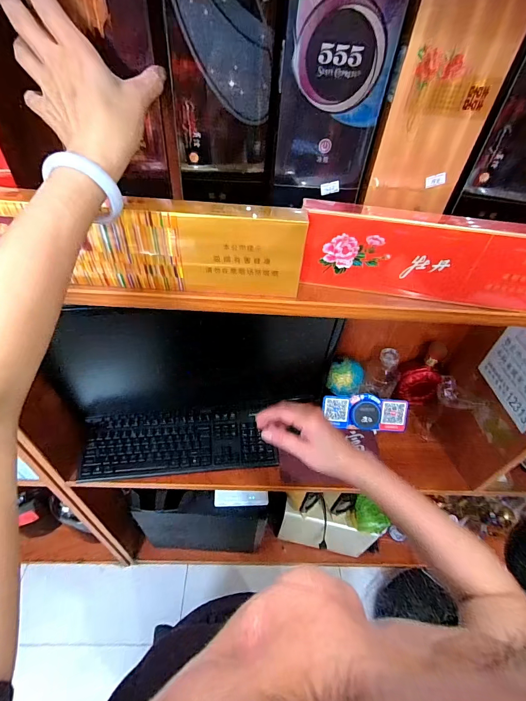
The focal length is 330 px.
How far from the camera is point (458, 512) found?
119.8cm

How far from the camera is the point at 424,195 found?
1.294 ft

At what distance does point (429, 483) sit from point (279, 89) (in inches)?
35.04

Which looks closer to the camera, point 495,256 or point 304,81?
point 304,81

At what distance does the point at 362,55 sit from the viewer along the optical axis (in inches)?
11.90

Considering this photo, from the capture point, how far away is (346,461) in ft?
1.200

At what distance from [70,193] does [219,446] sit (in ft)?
2.040

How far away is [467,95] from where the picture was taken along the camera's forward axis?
0.322 meters

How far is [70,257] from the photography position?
9.95 inches

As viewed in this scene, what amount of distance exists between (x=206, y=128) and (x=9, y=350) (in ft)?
0.923

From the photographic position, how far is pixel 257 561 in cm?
119.6

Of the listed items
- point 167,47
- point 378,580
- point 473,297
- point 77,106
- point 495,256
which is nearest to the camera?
point 77,106

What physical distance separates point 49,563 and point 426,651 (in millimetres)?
1447

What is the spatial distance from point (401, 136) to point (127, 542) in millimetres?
1357

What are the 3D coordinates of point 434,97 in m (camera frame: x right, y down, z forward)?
(0.170, -0.251, 0.325)

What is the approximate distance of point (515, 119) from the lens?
1.081 ft

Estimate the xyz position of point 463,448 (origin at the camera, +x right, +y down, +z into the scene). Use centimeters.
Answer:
(46.6, 22.8, 76.3)

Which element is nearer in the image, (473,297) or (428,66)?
(428,66)

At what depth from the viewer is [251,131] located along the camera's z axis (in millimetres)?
343

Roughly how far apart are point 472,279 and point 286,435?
282mm

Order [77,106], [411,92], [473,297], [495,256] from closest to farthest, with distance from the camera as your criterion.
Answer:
[77,106]
[411,92]
[495,256]
[473,297]

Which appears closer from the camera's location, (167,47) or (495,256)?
(167,47)

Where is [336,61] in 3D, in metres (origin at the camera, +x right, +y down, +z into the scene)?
(0.068, -0.269, 0.304)
